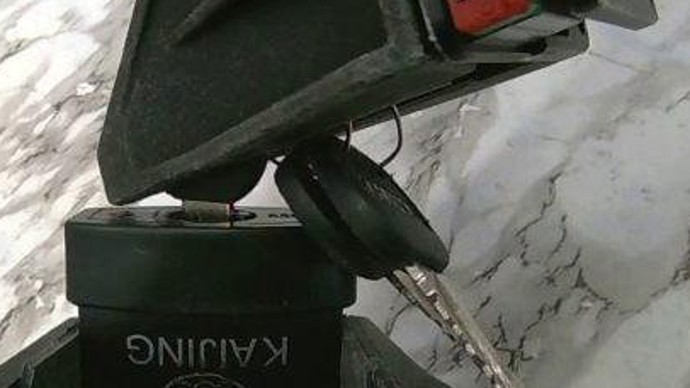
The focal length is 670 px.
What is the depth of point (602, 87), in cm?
24.0
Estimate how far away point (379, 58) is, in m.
0.082
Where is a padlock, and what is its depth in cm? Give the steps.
Position in the image: (211, 320)
Edges: (80, 331), (340, 331)
Apparent size = 340 - 80 = 260 px
Real size ~ 5.0 cm
Depth = focal length * real size / apparent size = 670 * 5.0 / 260 = 12.9 cm
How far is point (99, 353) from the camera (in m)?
0.129
